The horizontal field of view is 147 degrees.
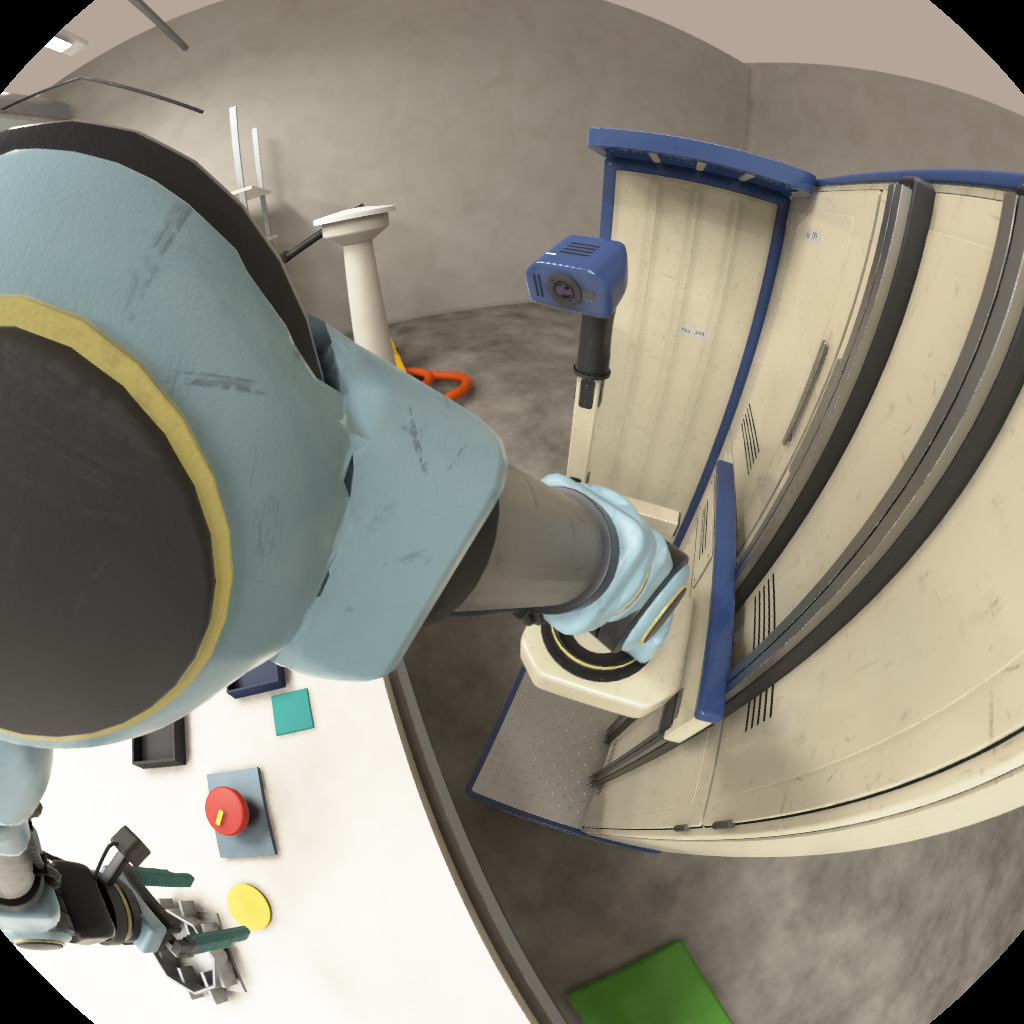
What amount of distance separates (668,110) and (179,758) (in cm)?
637.3

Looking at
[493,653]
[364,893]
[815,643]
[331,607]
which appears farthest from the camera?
[493,653]

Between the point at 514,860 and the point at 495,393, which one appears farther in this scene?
the point at 495,393

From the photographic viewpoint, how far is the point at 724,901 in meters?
0.688

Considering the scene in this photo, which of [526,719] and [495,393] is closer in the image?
[526,719]

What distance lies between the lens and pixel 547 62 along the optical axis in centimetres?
221.1

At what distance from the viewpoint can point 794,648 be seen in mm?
232

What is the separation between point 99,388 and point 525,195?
4796 mm

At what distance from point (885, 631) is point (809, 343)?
0.361m

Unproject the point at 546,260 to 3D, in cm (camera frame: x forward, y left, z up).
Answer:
(34.2, -3.4, 25.1)

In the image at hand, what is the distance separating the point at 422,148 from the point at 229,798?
4570 mm

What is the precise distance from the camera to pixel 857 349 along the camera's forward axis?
7.82 inches

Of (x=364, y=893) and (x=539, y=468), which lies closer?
(x=364, y=893)

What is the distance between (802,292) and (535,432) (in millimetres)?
1997

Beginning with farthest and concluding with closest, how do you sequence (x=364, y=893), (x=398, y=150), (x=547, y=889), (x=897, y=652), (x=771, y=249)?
(x=398, y=150) > (x=547, y=889) > (x=771, y=249) > (x=364, y=893) > (x=897, y=652)

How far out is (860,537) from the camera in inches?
6.86

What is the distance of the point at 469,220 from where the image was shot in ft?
11.143

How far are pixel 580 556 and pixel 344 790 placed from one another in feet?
1.423

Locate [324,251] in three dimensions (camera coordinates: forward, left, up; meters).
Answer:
(3.050, 1.856, 2.579)

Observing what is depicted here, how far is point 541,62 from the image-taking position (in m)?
2.202

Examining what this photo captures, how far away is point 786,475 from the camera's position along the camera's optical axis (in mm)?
383

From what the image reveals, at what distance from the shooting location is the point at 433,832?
1.129 ft

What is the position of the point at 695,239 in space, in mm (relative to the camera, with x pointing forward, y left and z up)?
(523, -316, 469)
